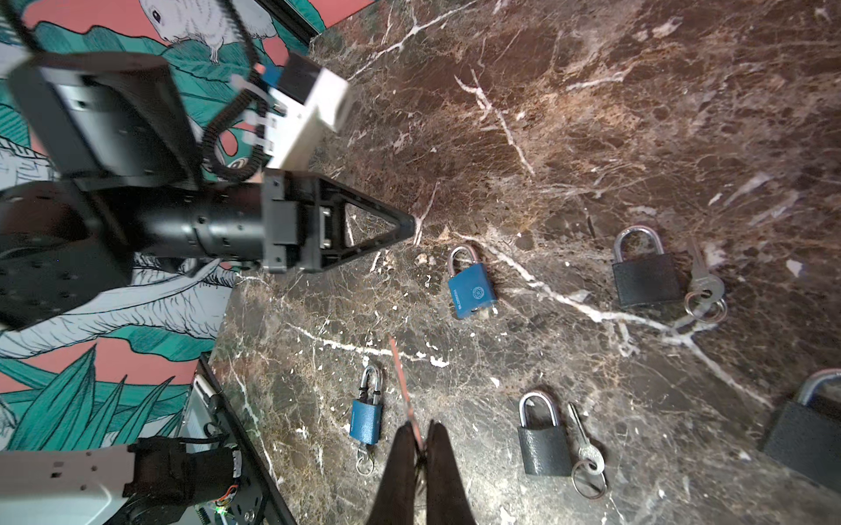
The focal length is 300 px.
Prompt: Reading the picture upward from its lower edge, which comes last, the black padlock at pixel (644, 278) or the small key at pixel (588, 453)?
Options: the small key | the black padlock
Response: the black padlock

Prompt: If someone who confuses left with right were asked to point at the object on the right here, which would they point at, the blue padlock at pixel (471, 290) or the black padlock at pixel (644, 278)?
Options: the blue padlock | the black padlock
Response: the blue padlock

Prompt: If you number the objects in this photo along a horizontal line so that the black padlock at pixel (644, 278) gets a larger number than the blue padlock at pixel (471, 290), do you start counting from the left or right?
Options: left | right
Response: left

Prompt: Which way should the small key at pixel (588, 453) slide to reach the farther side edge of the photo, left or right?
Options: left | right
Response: left

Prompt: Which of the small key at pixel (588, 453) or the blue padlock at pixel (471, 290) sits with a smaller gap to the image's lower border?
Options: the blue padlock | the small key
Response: the small key

